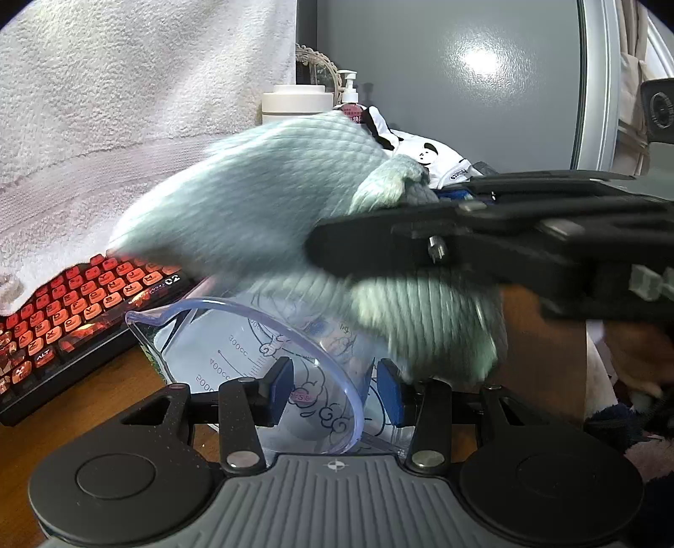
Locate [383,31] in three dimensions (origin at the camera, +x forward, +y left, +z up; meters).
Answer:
(0.397, -0.074, 0.438)

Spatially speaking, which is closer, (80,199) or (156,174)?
(80,199)

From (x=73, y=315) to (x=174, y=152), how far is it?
0.212 meters

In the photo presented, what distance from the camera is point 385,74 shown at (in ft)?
1.439

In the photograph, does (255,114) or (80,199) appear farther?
(255,114)

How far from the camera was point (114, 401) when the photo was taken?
14.1 cm

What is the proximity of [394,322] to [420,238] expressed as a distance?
28 mm

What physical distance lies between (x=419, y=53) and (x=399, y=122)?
131mm

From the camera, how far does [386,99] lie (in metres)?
0.461

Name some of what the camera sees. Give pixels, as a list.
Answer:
- clear plastic measuring cup [236, 349]
- wooden desk [62, 421]
- teal waffle-weave cloth [253, 202]

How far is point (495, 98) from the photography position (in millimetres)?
362

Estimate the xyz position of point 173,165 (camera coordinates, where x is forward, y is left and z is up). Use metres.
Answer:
(0.296, 0.187, 0.138)

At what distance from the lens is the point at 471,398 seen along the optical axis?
8.7cm

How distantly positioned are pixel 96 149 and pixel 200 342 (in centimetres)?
24.2

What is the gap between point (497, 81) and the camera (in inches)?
13.71

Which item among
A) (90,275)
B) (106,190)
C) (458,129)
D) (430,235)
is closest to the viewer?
(430,235)

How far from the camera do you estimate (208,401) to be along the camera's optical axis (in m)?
0.089

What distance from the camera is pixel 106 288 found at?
191 millimetres
